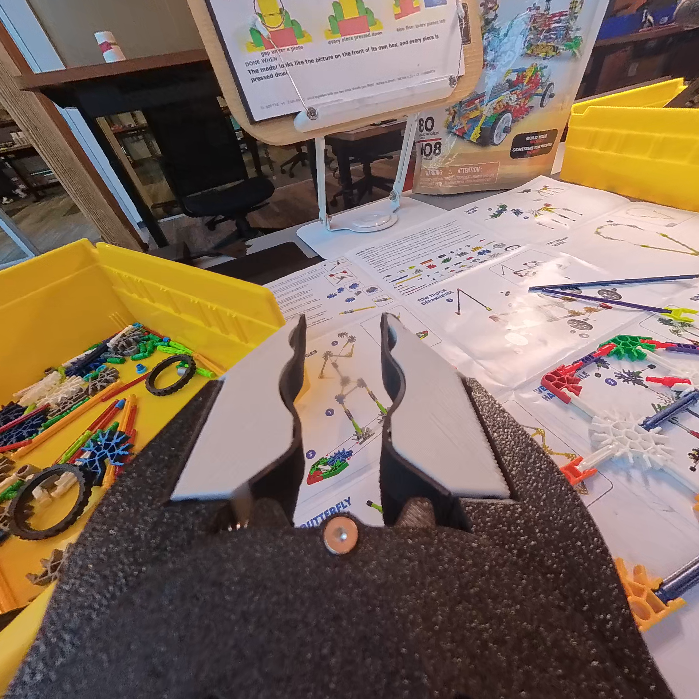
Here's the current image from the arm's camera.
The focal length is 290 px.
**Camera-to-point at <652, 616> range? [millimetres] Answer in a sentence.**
The distance from the camera to the point at <652, 616> is 121 mm.

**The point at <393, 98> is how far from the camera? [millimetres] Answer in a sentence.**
From the lens, the point at <393, 98> is about 335 mm away.

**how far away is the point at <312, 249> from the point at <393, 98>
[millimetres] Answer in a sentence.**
Between the point at <393, 98> and the point at <312, 249>, the distance is 207 mm.

